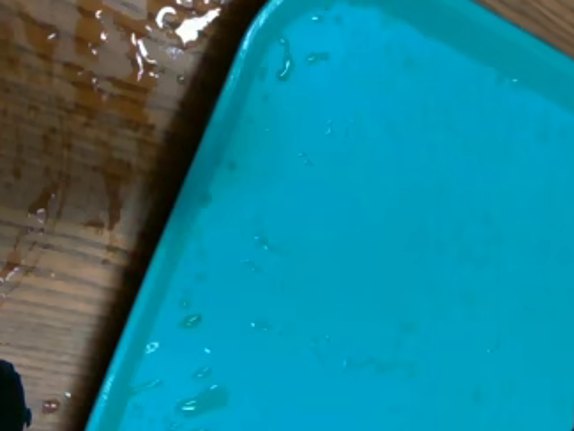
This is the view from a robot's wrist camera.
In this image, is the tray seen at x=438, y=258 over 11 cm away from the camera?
Yes
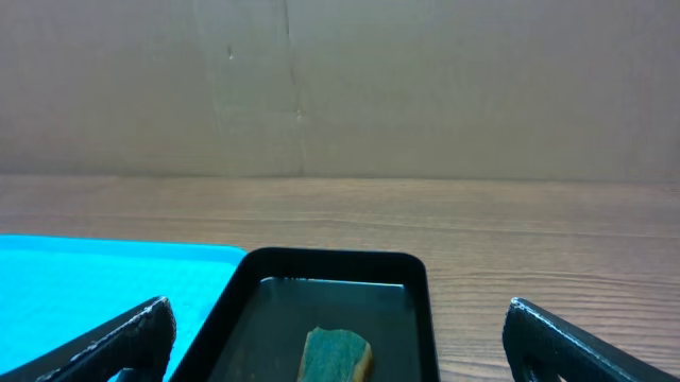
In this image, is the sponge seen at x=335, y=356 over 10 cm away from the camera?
Yes
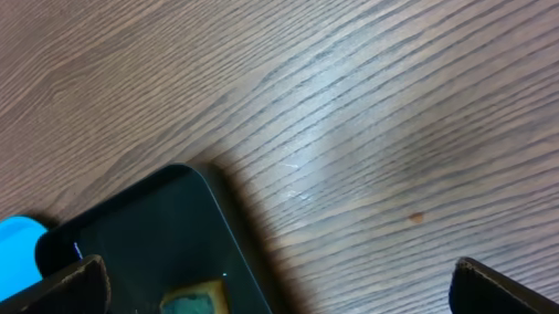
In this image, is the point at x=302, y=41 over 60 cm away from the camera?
No
